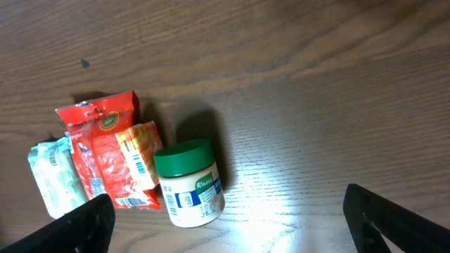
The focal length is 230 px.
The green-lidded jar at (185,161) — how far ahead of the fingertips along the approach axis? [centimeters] 12.3 cm
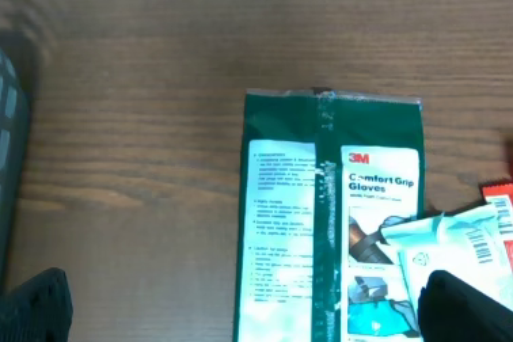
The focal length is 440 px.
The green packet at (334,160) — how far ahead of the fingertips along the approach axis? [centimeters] 21.8 cm
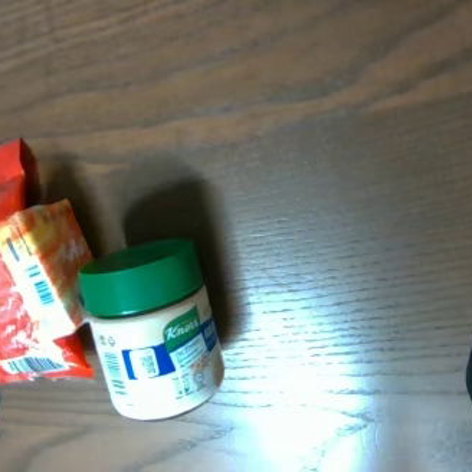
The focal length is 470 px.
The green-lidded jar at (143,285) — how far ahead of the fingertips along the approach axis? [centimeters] 12.4 cm
